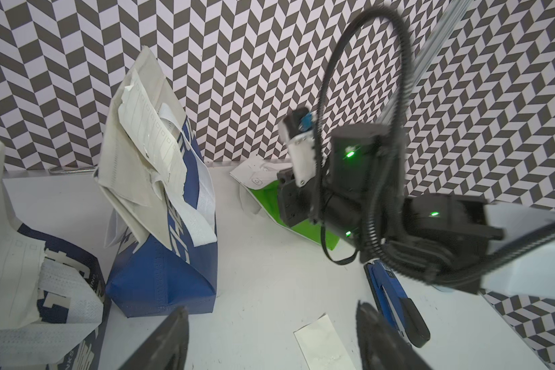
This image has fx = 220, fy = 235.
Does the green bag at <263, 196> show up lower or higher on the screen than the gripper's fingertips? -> higher
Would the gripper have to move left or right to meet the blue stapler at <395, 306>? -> right
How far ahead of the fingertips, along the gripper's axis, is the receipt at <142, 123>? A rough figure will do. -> 134 mm
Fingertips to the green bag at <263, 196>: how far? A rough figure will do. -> 428 mm
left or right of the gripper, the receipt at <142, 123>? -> left
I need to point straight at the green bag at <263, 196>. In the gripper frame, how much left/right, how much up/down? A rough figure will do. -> right: 5 mm / down: 175 mm
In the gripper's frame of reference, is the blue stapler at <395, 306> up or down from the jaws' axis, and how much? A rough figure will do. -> down: 274 mm
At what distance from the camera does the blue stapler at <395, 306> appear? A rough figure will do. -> 401 mm
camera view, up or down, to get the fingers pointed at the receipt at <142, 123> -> up
